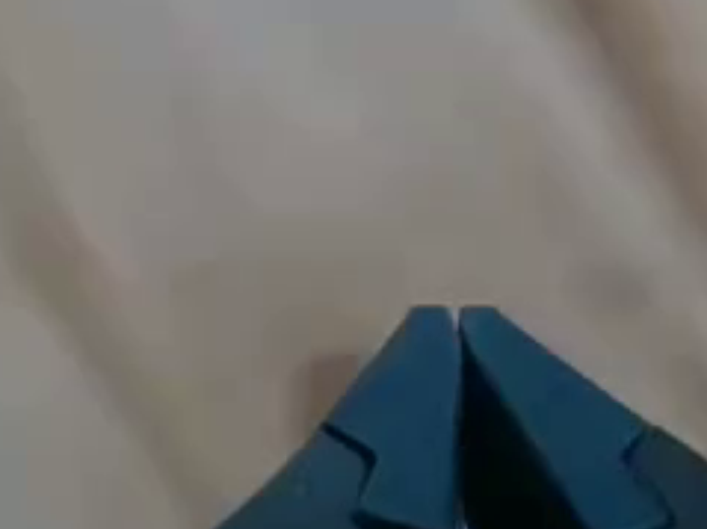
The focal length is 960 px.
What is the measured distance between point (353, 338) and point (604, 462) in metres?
0.092

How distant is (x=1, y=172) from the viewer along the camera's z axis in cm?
16.0

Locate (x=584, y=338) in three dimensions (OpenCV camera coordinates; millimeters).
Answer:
(38, 12, 161)

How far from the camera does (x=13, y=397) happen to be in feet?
0.529

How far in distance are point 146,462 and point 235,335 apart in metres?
0.025

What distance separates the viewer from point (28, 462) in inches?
6.37

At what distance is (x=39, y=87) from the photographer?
15.9 cm

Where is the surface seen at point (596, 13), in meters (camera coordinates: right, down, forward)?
(0.041, -0.042, 0.158)

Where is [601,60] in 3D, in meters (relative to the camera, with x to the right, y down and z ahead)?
(0.042, -0.034, 0.158)

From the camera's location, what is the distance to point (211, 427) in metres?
0.162

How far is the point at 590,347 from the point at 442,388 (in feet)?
0.273

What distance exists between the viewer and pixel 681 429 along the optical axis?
0.530ft

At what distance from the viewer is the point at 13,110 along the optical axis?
0.522ft

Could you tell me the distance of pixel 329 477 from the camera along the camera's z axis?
2.69 inches

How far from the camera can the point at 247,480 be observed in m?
0.162

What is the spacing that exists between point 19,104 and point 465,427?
0.105 m

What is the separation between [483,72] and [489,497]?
89 mm
